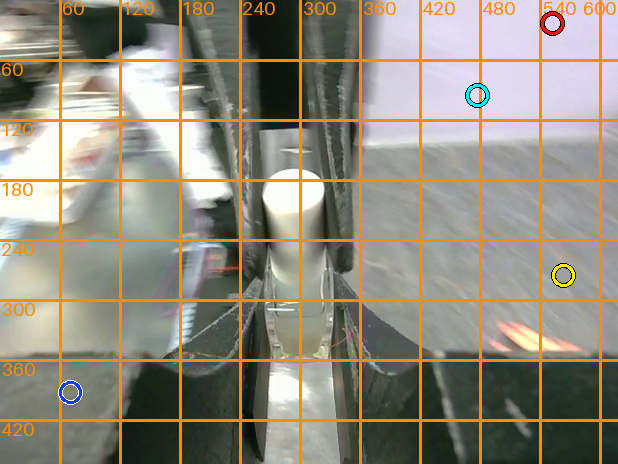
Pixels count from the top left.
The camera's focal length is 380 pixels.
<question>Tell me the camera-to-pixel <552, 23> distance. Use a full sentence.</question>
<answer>Pixel <552, 23> lies at roughly 611mm from the camera.</answer>
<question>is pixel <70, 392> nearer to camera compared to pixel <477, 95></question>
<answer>Yes.</answer>
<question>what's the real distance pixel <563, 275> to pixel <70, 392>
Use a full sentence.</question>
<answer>The vector from pixel <563, 275> to pixel <70, 392> has a length of 662mm.</answer>
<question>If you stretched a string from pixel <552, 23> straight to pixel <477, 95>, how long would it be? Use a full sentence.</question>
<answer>The estimated distance from pixel <477, 95> to pixel <552, 23> is 152mm.</answer>
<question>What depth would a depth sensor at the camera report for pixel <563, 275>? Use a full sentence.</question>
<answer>The z-distance from the camera to pixel <563, 275> is 556mm.</answer>
